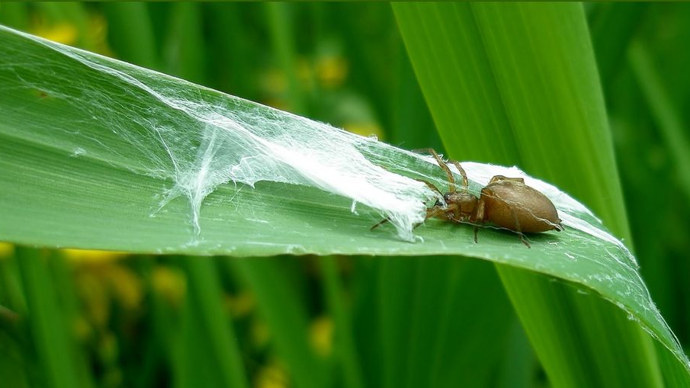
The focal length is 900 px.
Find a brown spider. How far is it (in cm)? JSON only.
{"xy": [492, 205], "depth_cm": 9.0}
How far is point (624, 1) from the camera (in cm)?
9.1
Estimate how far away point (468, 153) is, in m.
0.081
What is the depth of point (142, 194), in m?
0.069
